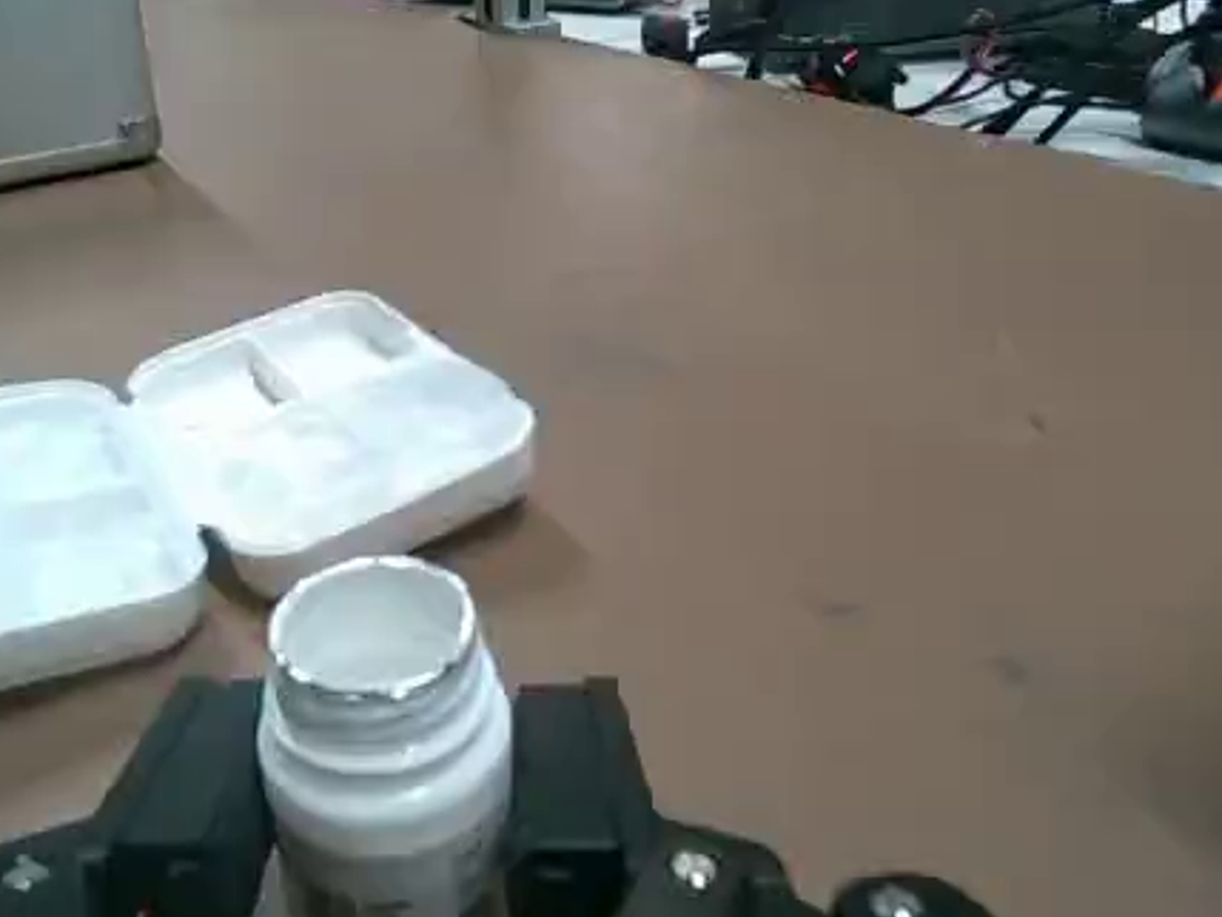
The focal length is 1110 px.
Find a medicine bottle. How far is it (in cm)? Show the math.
Location: (380, 807)
Edges: (263, 786), (511, 786)
Apparent size = 511 - 263 = 248 px
True size ≈ 2.8 cm
Depth = focal length × true size / apparent size = 1110 × 2.8 / 248 = 12.5 cm
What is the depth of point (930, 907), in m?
0.095
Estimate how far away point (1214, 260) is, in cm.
38.0
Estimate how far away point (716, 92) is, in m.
0.628
